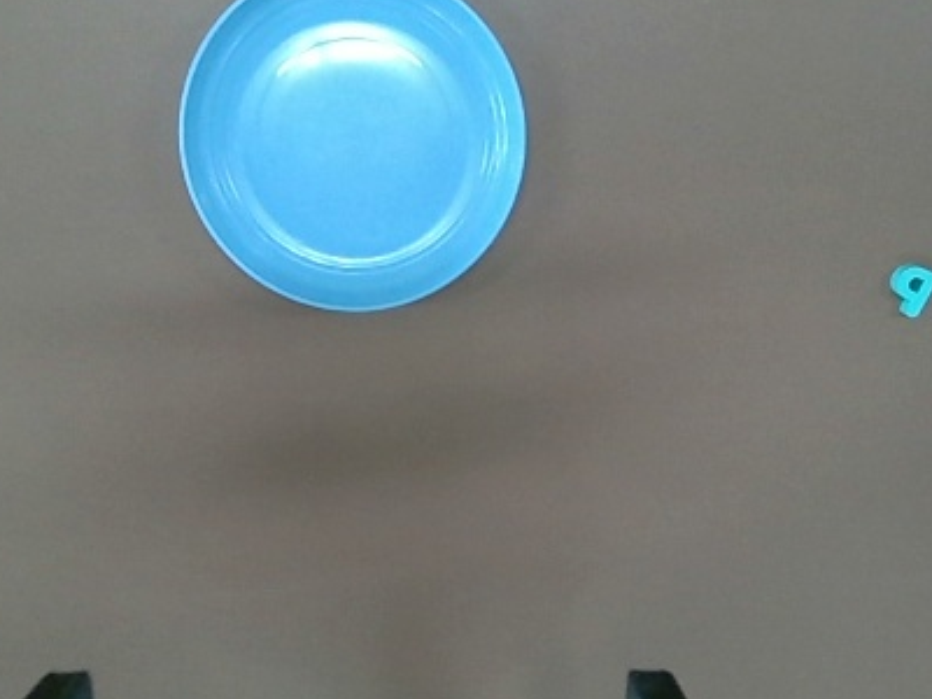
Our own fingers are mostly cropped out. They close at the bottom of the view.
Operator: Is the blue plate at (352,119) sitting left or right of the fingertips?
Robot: Left
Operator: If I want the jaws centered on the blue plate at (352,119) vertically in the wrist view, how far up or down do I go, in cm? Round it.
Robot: Up by 16 cm
